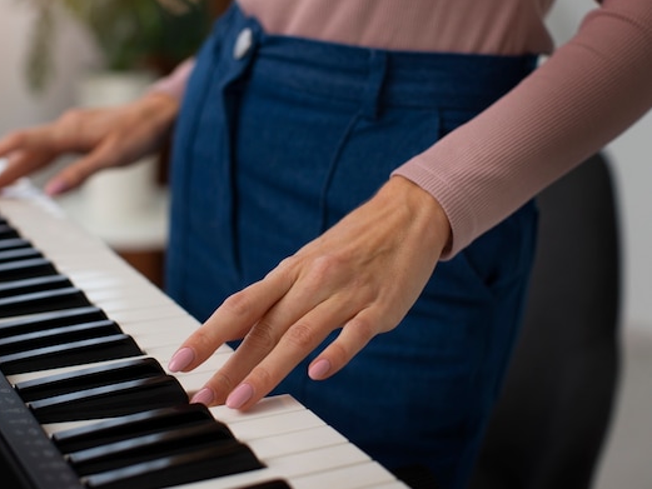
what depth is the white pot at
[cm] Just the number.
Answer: 197.6
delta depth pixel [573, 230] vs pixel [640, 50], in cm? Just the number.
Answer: 46.2
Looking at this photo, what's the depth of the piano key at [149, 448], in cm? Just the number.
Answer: 78.4
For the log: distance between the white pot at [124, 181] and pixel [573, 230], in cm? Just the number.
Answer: 73.1
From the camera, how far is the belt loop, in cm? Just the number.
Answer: 101.7
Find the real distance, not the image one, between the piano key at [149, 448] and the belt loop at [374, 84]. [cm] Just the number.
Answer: 33.3
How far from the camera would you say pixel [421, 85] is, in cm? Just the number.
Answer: 101.6
